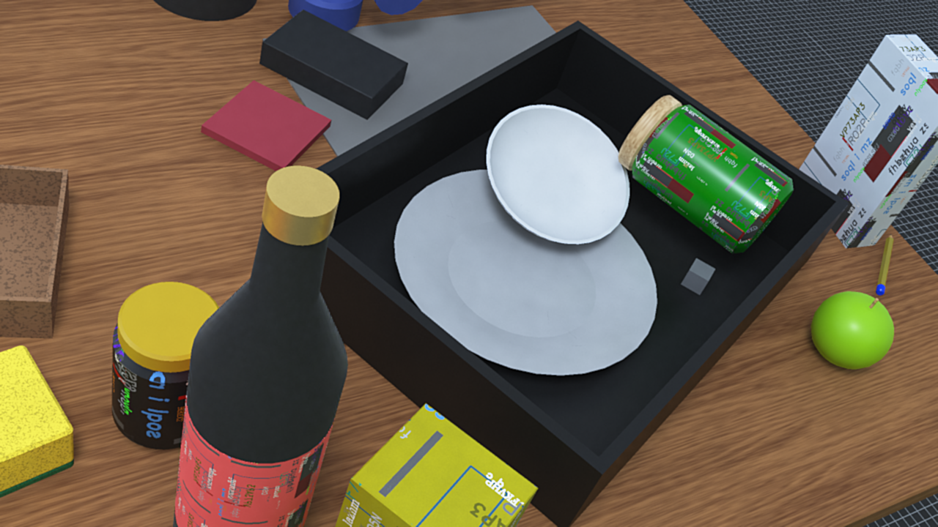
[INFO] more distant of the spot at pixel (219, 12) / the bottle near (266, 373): the spot at pixel (219, 12)
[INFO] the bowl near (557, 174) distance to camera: 909 mm
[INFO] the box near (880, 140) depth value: 944 mm
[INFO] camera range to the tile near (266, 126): 893 mm
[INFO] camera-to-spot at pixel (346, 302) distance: 743 mm
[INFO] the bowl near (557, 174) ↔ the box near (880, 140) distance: 295 mm
